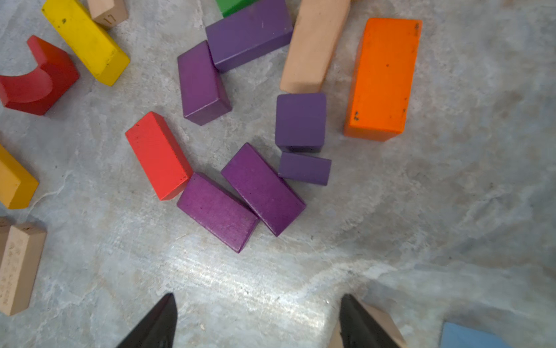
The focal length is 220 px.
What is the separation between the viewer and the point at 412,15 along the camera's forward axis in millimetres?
162

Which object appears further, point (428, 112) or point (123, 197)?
point (123, 197)

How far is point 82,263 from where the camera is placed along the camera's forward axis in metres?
0.19

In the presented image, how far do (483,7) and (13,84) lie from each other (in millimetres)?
365

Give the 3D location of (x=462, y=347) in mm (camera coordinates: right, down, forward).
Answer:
(106, 94, 137)

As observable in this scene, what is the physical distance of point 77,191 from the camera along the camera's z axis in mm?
195

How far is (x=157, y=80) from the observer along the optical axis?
0.19 meters

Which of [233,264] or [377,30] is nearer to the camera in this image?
[377,30]

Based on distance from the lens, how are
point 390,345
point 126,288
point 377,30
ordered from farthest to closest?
point 126,288 > point 377,30 > point 390,345

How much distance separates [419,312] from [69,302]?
0.29m

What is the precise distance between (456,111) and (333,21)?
98 millimetres

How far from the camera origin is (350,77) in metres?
0.17

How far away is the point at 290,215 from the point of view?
0.15 metres

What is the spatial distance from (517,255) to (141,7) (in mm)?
328

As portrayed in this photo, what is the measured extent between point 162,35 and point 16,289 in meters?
0.25

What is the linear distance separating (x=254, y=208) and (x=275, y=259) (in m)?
0.04

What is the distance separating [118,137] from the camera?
19.1cm

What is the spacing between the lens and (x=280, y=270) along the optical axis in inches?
6.65

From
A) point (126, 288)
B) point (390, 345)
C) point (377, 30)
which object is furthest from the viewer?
point (126, 288)

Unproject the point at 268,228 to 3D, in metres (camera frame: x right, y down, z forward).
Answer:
(-0.008, 0.039, 0.171)

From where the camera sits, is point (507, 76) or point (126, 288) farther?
point (126, 288)

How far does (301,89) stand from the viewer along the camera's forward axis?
6.39 inches

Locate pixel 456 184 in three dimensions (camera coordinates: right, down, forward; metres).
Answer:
(0.116, 0.007, 0.156)
